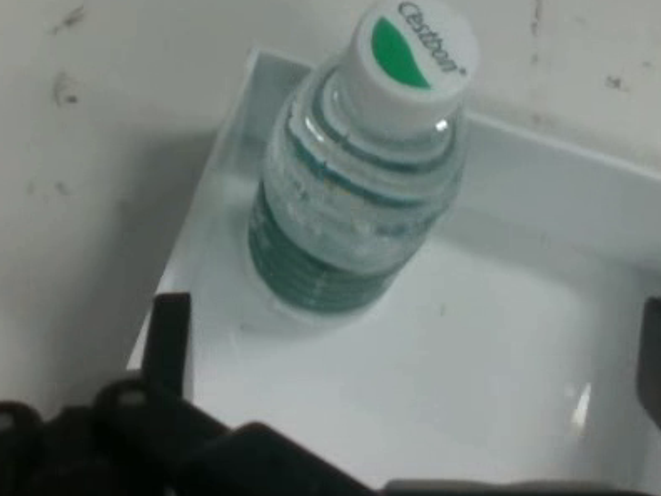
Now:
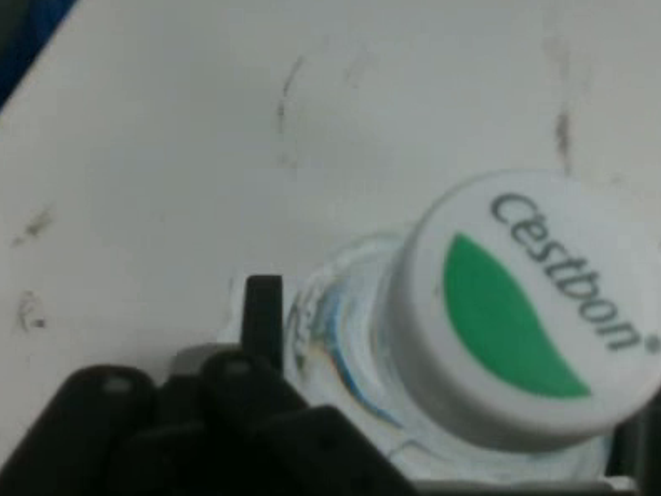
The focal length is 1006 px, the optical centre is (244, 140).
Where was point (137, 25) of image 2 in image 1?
out of view
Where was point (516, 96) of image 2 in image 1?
out of view
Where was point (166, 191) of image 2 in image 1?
[186, 1]
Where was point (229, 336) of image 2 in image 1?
[235, 123]
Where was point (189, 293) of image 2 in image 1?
[202, 85]
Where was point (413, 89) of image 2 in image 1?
out of view
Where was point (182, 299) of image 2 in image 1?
[196, 90]
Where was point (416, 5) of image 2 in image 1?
out of view
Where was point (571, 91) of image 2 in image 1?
out of view
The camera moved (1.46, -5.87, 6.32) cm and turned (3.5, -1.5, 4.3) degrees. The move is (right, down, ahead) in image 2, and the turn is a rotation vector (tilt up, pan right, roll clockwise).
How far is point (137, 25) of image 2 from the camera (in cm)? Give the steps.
Match in image 1: out of view, so can't triangulate
Estimated depth ≈ 47.8 cm
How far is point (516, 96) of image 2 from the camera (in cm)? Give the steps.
Match in image 1: out of view, so can't triangulate
Estimated depth ≈ 46.2 cm
